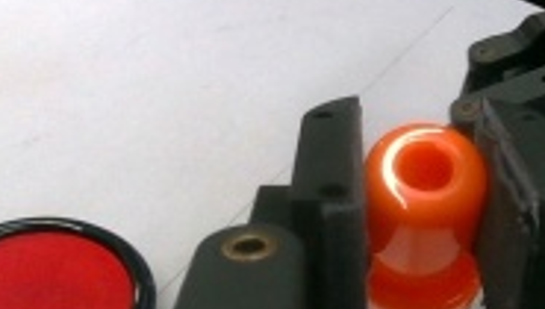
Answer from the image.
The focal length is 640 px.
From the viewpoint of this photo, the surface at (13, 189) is 25.2 cm away.
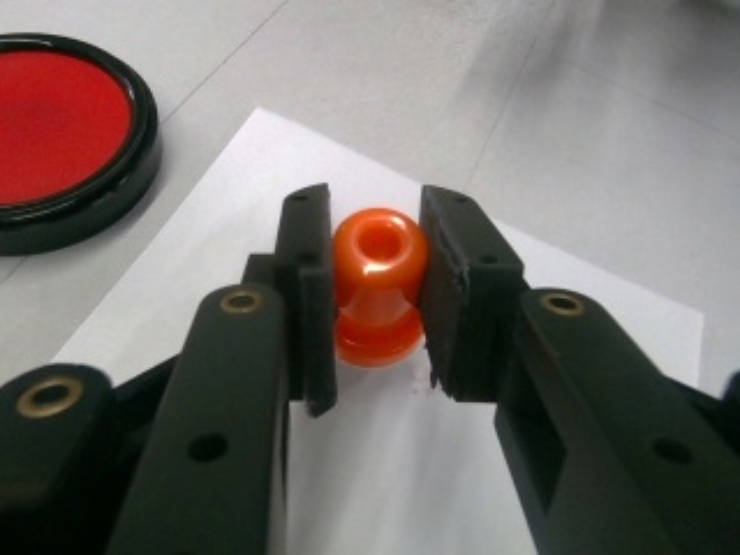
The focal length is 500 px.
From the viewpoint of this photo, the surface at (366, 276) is 8.4 cm away.
